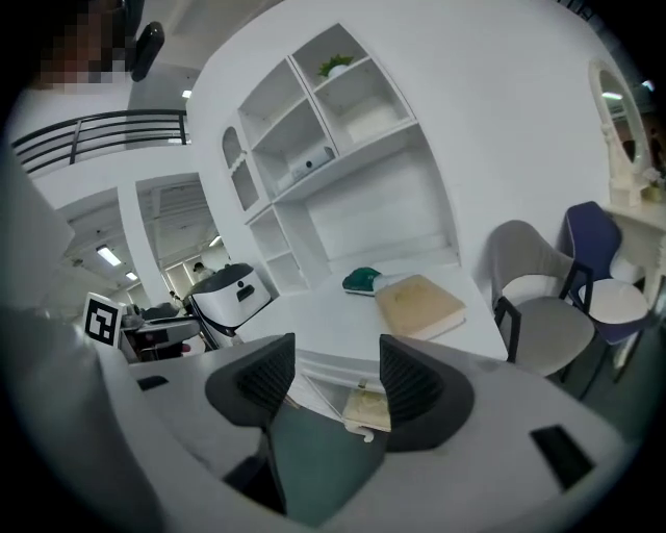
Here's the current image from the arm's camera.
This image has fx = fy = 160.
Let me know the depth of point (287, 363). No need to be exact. roughly 9 cm
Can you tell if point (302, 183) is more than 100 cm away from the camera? no
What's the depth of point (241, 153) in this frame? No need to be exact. roughly 68 cm
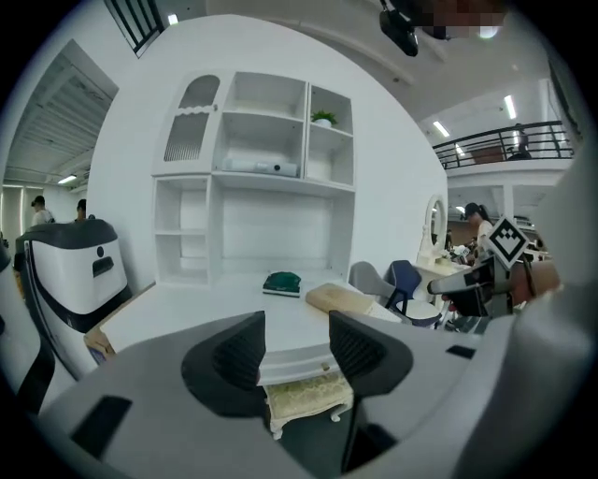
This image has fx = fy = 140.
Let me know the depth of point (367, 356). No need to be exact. roughly 6 cm
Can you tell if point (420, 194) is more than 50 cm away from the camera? yes
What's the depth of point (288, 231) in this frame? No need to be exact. roughly 89 cm
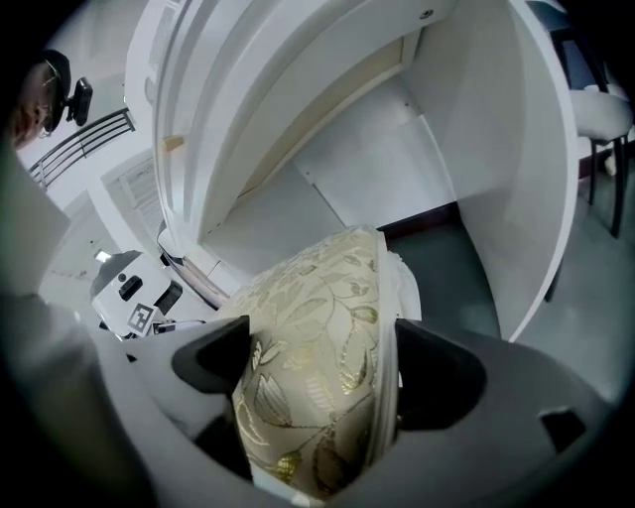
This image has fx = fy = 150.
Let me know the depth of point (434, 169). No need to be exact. roughly 48 cm
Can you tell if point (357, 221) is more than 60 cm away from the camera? yes
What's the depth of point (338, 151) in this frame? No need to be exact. roughly 58 cm
